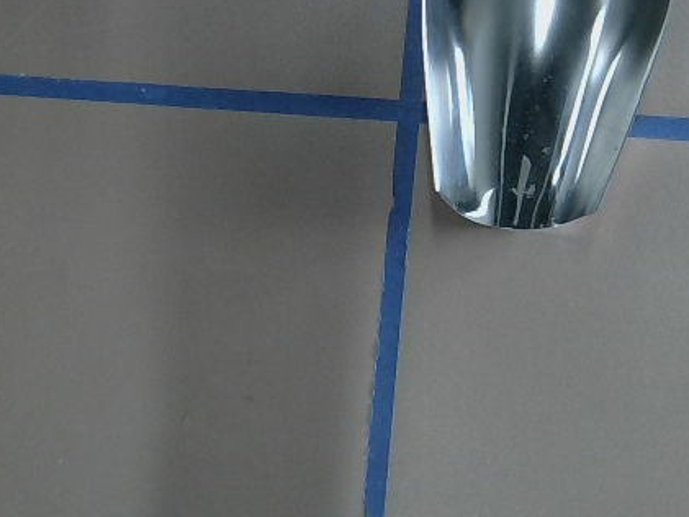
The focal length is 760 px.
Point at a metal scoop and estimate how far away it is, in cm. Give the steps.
Pixel: (550, 40)
Edges: (423, 0), (650, 68)
Size in the image = √((650 − 423)² + (68 − 0)²) = 237 px
Real size ≈ 9.6 cm
Distance from the camera = focal length × real size / size in the image = 760 × 9.6 / 237 = 30.8 cm
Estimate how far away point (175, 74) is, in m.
0.359
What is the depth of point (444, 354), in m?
0.344
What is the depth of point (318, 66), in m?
0.351
